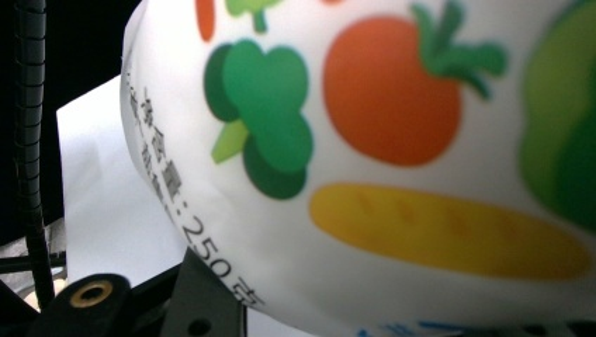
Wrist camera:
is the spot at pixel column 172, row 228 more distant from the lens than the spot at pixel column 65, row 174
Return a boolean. false
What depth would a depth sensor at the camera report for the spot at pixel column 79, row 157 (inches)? 9.7 inches
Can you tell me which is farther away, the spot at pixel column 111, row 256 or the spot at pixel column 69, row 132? the spot at pixel column 69, row 132
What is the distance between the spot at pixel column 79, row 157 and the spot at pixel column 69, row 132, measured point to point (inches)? 2.2 inches
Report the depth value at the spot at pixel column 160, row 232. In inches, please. 6.6 inches
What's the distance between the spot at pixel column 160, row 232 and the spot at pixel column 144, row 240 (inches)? 0.4 inches
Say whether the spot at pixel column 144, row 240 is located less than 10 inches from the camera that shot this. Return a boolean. true
